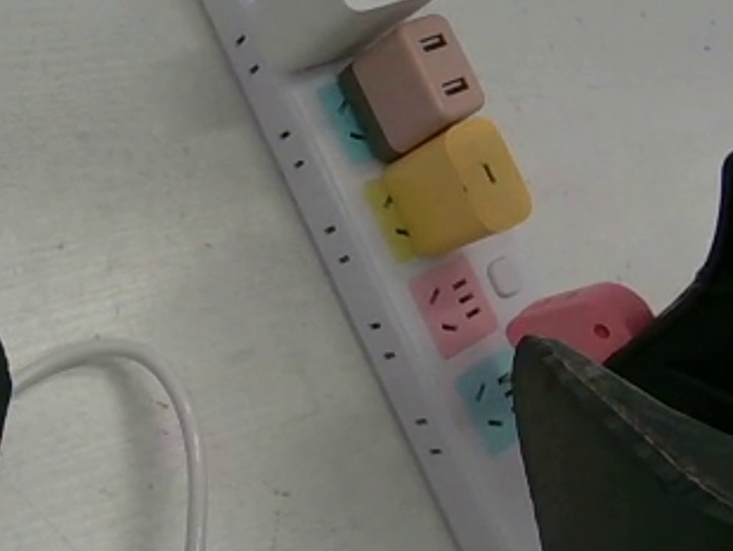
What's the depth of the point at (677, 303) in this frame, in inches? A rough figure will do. 11 in, roughly.
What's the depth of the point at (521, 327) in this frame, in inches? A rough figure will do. 14 in, roughly.
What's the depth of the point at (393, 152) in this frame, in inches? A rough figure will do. 14 in, roughly.
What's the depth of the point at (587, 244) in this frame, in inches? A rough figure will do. 18 in, roughly.
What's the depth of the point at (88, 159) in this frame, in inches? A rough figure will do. 13 in, roughly.
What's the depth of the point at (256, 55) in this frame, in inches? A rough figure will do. 14 in, roughly.
